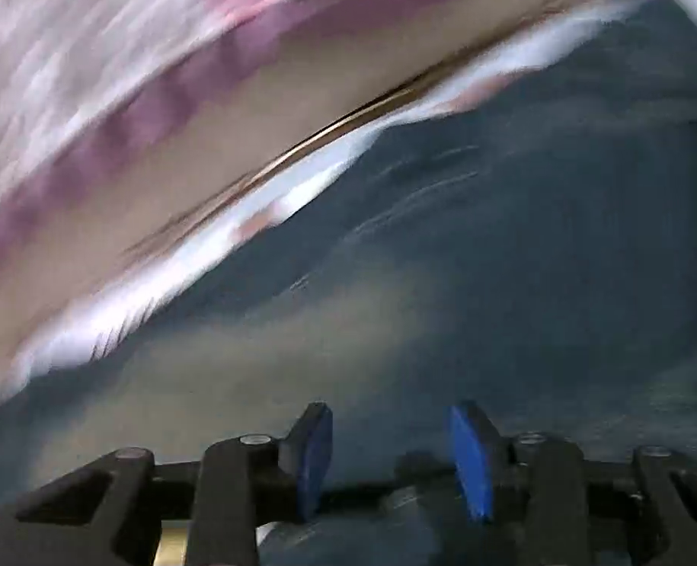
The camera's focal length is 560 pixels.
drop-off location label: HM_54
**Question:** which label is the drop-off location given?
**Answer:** The drop-off location label is HM_54.

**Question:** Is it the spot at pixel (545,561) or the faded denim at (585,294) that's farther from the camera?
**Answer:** The faded denim at (585,294).

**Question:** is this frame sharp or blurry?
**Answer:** It's blurry, with streaks across much of the frame that look like motion blur.

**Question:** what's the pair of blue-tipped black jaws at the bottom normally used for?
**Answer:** They're normally used for gripping and picking things up.

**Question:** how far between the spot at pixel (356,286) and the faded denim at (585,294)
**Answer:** About 0.111 m.

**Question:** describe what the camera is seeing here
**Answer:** A blurry close view of dark blue, faded fabric that looks like denim, with white, tan and purple material at the upper left and a black gripper with blue pads at the bottom.

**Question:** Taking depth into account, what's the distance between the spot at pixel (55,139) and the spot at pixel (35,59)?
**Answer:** About 0.073 m.

